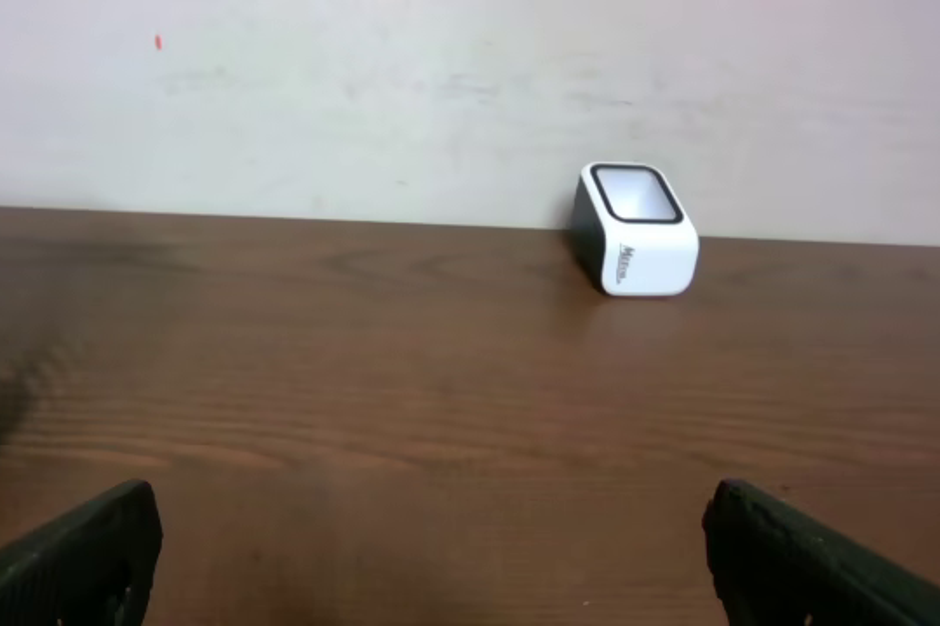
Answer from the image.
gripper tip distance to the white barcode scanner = 43.6 centimetres
